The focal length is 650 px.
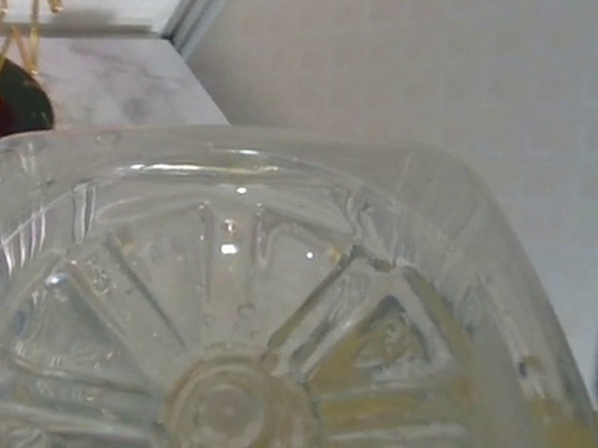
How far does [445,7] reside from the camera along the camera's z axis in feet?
2.389

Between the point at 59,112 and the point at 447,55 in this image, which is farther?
the point at 447,55

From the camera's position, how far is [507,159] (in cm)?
72.6

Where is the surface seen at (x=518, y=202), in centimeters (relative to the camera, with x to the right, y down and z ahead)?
(23.3, -2.4, 72.9)

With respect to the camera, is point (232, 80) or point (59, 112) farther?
point (232, 80)

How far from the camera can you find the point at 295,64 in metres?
0.857

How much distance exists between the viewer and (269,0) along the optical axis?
0.859m

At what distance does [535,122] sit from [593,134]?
0.184ft

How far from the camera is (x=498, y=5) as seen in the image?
2.284ft

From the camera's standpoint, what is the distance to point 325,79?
835 mm

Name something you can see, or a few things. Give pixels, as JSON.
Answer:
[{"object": "clear bottle", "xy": [227, 385]}]

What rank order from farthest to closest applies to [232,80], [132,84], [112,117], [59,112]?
[232,80], [132,84], [112,117], [59,112]

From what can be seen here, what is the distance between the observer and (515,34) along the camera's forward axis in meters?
0.694

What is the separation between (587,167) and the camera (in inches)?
26.85

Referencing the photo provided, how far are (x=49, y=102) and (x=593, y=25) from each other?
0.541 metres

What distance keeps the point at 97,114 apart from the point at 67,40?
0.395ft

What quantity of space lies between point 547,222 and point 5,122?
55.9 cm

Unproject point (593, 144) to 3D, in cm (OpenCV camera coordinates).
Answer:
(28.9, -8.0, 67.4)
